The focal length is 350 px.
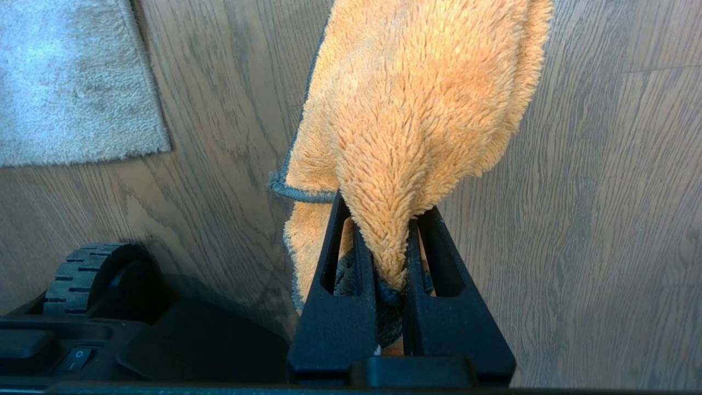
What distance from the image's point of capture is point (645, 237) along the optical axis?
1.606ft

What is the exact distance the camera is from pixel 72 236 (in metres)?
0.501

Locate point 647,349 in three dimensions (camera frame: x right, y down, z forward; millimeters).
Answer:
(510, 261, 585)

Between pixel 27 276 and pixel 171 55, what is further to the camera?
pixel 27 276

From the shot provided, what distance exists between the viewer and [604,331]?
569 millimetres

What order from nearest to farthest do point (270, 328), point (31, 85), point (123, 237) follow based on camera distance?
point (31, 85)
point (123, 237)
point (270, 328)

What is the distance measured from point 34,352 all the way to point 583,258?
661 millimetres

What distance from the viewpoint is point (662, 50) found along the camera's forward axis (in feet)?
1.262

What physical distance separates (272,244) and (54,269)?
0.342m

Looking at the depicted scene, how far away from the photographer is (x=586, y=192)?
460 mm

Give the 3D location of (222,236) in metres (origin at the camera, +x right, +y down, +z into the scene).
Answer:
(-0.181, 0.057, 0.497)

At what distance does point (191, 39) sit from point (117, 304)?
1.087ft

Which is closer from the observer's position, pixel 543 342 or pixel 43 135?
pixel 43 135

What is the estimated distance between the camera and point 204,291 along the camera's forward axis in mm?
540

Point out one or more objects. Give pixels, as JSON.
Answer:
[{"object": "fuzzy orange cloth", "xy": [416, 109]}]

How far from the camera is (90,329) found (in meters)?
0.360

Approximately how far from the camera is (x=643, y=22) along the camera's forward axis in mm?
374

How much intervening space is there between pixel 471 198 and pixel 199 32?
0.385m
